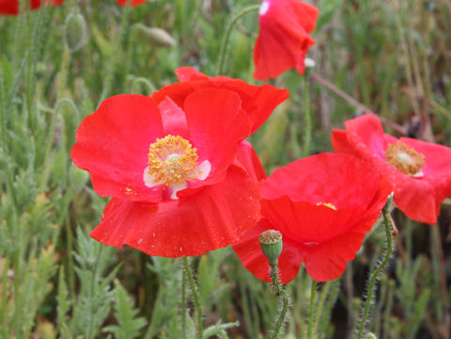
Tell me if the flower center near (x=172, y=160) would slide into a 3.3 cm opening without touching the sides. Format: JSON
Answer:
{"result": true}
Tell me if the red poppy flower near (x=171, y=171) would slide into a 3 cm opening without touching the sides. Format: JSON
Answer:
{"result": false}
Estimate depth: the flower center near (x=172, y=160). (in cm) Format: JSON
Answer:
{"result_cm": 33.7}
